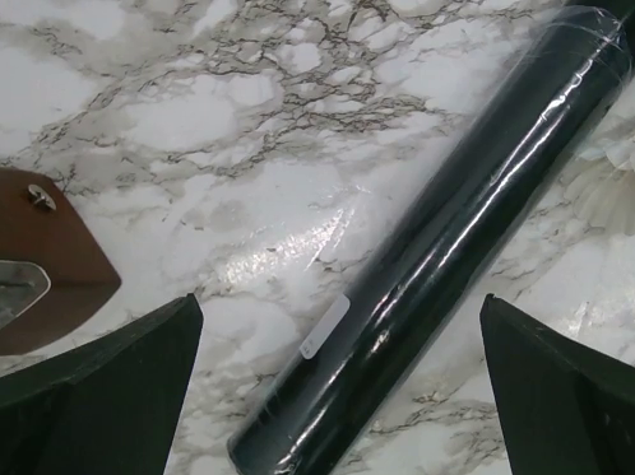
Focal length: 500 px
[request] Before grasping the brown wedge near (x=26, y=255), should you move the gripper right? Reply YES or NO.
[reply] NO
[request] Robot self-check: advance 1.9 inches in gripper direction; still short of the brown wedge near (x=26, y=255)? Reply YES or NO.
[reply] YES
